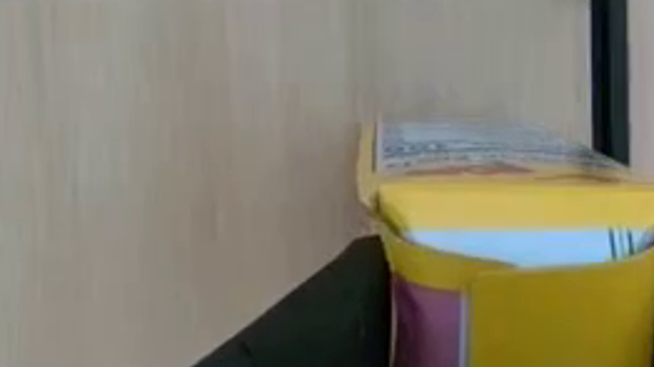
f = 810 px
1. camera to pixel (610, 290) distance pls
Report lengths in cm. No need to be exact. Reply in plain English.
The range from the camera to pixel (610, 290) is 9cm.
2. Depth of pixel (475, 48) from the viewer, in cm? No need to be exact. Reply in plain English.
From the look of it, pixel (475, 48) is 22cm from the camera.
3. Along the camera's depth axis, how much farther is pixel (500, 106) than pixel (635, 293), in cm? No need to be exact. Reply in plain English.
Behind pixel (635, 293), at a greater camera distance, sits pixel (500, 106), by 14cm.
